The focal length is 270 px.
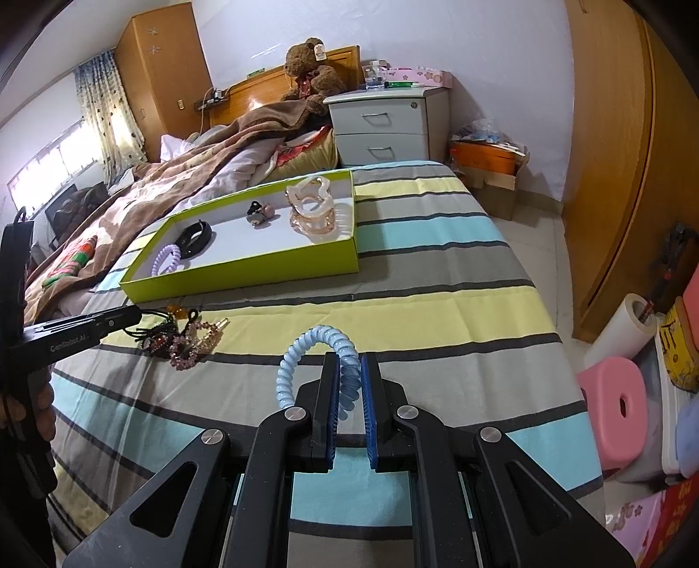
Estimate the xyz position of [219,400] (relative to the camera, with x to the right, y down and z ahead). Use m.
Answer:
(-0.086, 0.072, 0.156)

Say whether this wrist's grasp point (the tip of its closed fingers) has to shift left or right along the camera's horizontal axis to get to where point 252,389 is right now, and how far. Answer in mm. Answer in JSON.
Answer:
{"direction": "left", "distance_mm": 63}

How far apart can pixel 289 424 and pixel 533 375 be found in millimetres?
142

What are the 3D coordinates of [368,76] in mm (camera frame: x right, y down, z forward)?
(95, -992, 933)

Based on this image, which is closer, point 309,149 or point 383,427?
point 383,427

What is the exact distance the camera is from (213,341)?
0.193m

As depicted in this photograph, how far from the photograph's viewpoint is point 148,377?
0.576 ft

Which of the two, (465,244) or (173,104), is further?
(173,104)

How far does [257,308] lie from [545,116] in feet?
4.584

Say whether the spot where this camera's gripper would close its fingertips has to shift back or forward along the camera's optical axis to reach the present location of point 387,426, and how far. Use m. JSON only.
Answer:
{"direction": "back", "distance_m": 0.058}

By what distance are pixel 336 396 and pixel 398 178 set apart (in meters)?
0.321

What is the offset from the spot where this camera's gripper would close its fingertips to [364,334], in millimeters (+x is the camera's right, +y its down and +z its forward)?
(10, -10, 47)

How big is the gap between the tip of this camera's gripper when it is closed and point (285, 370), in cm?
3.5

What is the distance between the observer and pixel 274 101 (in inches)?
54.63

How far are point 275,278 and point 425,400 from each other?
15.3cm

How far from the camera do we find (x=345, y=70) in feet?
3.342

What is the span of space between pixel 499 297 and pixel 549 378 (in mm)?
71

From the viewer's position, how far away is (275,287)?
0.735 feet

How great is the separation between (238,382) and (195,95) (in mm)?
2474

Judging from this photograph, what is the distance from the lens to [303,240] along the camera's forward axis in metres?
0.262

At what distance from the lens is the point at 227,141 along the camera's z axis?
3.149 ft

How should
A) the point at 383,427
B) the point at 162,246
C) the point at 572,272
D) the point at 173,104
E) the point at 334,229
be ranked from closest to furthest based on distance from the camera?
the point at 383,427 → the point at 334,229 → the point at 162,246 → the point at 572,272 → the point at 173,104

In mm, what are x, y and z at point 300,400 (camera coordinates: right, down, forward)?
(-16, 37, 86)

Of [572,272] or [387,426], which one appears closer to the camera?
[387,426]

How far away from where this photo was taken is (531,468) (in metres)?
0.045

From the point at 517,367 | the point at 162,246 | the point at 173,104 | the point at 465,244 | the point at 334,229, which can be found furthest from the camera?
the point at 173,104

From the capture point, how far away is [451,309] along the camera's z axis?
6.90 inches
